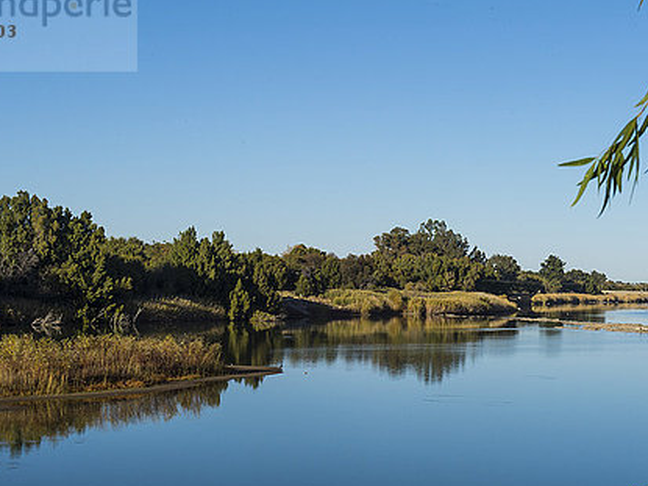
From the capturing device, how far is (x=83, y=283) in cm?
5524

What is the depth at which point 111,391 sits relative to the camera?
28.8 m

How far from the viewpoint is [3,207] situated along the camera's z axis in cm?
5856

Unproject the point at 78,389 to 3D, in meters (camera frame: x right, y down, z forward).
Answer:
(-8.62, 5.18, 28.26)

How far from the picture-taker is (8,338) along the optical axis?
30296 millimetres

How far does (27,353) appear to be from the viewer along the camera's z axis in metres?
28.3

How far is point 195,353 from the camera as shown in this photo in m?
34.0

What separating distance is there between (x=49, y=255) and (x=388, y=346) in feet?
80.9

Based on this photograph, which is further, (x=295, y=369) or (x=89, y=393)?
(x=295, y=369)

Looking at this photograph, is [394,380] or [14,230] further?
[14,230]

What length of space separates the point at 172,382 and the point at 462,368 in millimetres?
16037

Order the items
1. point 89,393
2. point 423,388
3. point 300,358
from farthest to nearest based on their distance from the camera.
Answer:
1. point 300,358
2. point 423,388
3. point 89,393

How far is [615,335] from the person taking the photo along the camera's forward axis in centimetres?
6740

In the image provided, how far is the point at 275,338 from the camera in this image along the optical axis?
193 feet

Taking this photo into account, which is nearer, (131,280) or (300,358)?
(300,358)

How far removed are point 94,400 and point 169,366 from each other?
18.2 feet

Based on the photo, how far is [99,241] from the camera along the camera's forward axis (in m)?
64.3

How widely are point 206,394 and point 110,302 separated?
29131 mm

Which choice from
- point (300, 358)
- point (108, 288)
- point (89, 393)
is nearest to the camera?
point (89, 393)

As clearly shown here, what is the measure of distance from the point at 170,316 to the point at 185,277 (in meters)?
8.29

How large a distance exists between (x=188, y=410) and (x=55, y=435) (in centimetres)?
564

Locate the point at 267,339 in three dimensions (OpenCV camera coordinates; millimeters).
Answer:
(-4034, 6988, 57104)

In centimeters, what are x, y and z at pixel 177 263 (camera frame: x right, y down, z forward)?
(-1401, 197, 7661)
